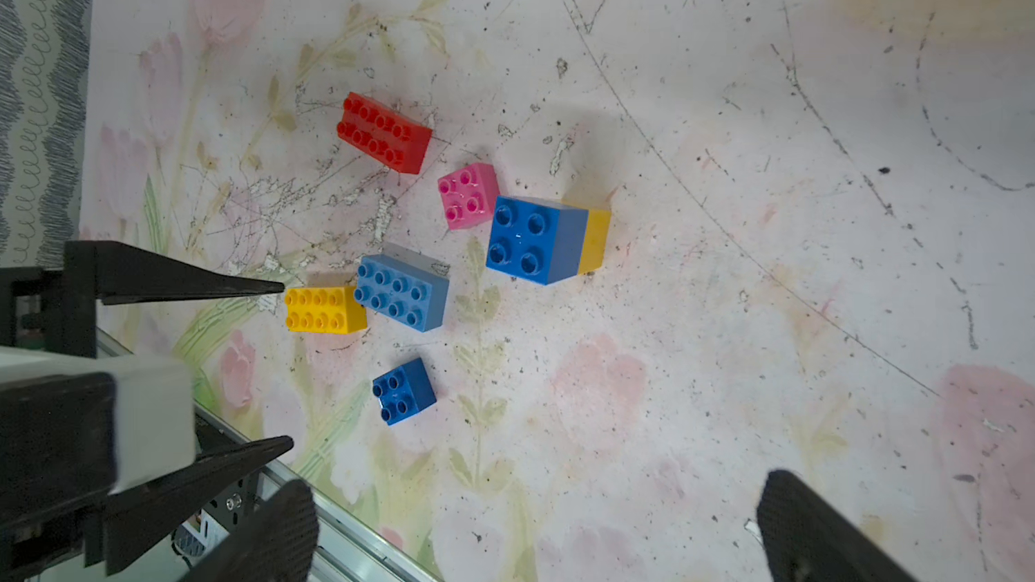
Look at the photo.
[request] Can I get the width of the pink brick at [466, 188]? (in millimetres) Answer in JSON.
[reply] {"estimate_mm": 37}
